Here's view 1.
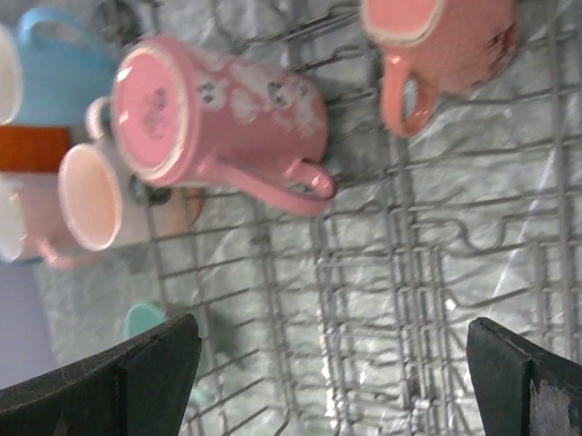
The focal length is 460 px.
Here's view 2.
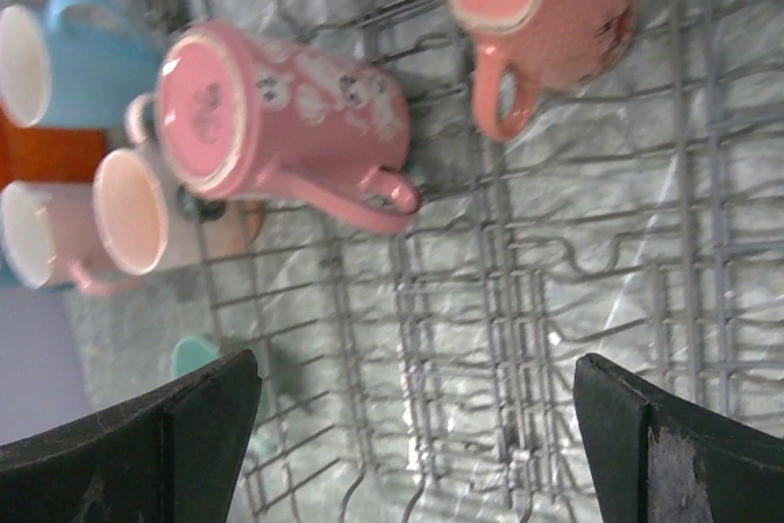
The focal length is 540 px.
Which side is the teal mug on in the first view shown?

Left.

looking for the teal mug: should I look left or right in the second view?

Left.

